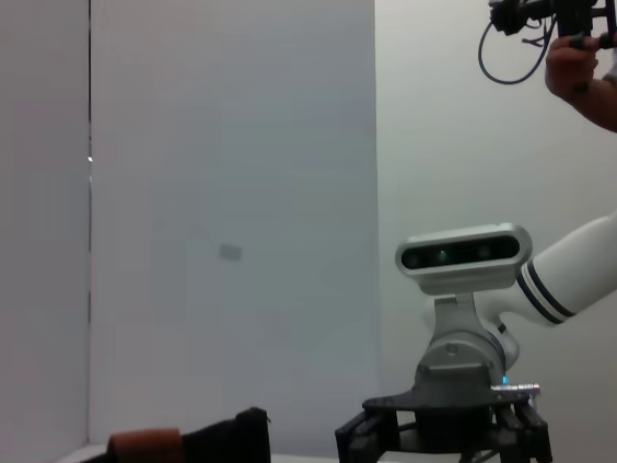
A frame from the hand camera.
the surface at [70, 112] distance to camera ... 0.85 m
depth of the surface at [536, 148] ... 2.03 m
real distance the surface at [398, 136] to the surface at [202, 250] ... 1.30 m
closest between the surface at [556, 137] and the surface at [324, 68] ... The surface at [324, 68]
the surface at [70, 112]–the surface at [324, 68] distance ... 0.33 m
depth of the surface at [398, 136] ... 2.08 m
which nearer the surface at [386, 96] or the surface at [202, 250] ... The surface at [202, 250]
